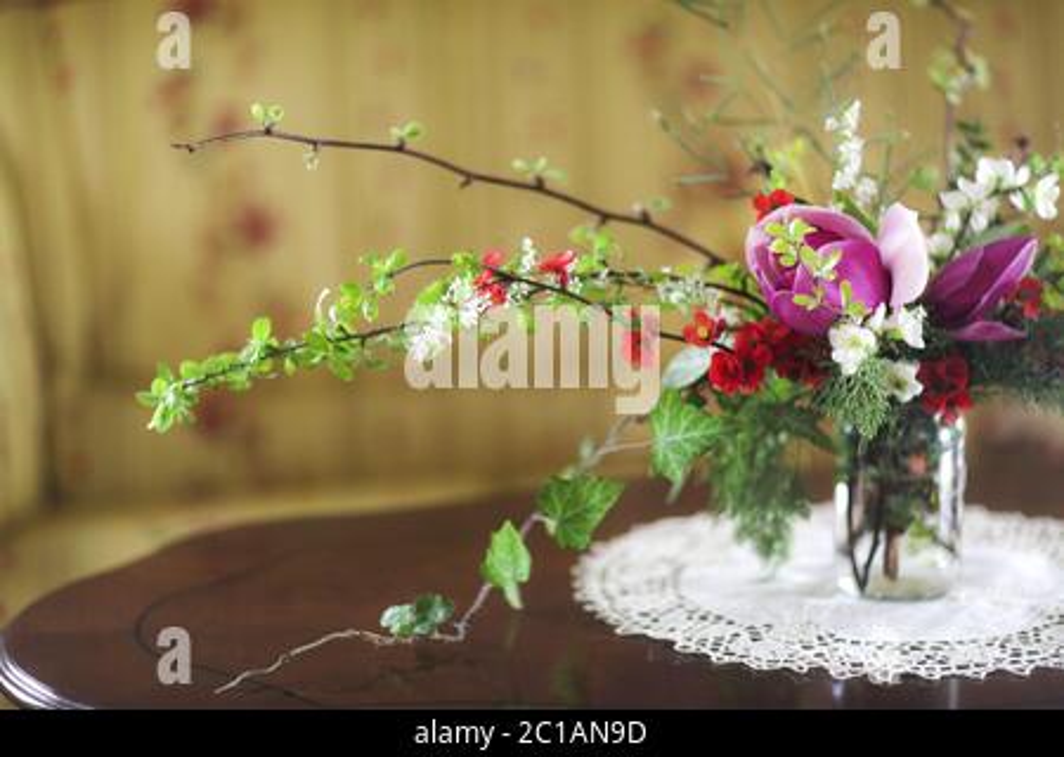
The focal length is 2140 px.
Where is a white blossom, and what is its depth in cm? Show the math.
Pixel: (847, 147)
Endpoints: (847, 190), (854, 100)
Apparent size = sqrt((854 - 847)^2 + (190 - 100)^2) = 90 px
Physical size ≈ 5.4 cm
Distance from the camera = focal length * physical size / apparent size = 2140 * 5.4 / 90 = 128.4 cm
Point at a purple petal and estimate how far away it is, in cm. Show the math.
Pixel: (821, 223)
Endpoints: (762, 218), (871, 235)
Apparent size = sqrt((871 - 762)^2 + (235 - 218)^2) = 110 px
Physical size ≈ 6.4 cm
Distance from the camera = focal length * physical size / apparent size = 2140 * 6.4 / 110 = 124.5 cm
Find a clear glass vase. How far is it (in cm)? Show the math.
Pixel: (902, 509)
Endpoints: (885, 597), (918, 408)
Apparent size = sqrt((918 - 885)^2 + (597 - 408)^2) = 192 px
Physical size ≈ 12.2 cm
Distance from the camera = focal length * physical size / apparent size = 2140 * 12.2 / 192 = 136.0 cm
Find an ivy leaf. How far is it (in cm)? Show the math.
Pixel: (679, 436)
Endpoints: (672, 481), (679, 393)
Apparent size = sqrt((679 - 672)^2 + (481 - 393)^2) = 88 px
Physical size ≈ 5.4 cm
Distance from the camera = focal length * physical size / apparent size = 2140 * 5.4 / 88 = 131.3 cm
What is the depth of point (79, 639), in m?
1.339
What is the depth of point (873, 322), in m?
1.222
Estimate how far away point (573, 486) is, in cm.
131.1
